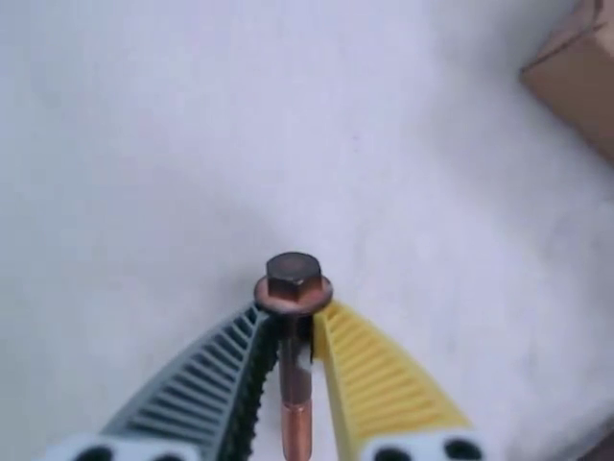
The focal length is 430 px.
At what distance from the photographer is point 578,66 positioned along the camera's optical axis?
0.372 feet

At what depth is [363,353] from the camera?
0.098 meters

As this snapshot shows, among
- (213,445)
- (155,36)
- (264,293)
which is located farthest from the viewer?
(155,36)

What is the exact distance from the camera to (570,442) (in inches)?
5.77

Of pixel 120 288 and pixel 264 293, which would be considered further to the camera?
pixel 120 288

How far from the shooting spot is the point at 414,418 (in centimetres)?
8.1

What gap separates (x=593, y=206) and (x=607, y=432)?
7.7 centimetres

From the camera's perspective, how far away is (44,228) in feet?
0.462

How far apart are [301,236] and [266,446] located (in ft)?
0.238

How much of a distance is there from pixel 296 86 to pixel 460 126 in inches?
2.07

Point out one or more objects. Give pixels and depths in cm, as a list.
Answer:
- copper bolt (293,284): 10.8 cm

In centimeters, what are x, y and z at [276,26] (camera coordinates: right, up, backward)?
(-1.0, 6.3, -13.3)

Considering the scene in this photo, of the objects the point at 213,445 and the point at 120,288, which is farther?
the point at 120,288

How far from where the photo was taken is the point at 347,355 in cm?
9.8

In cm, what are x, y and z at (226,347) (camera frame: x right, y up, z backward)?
(-1.9, -2.7, -10.0)

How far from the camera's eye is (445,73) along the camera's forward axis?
0.134 meters

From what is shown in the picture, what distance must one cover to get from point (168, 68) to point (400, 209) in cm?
8.5

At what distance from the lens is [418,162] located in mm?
137
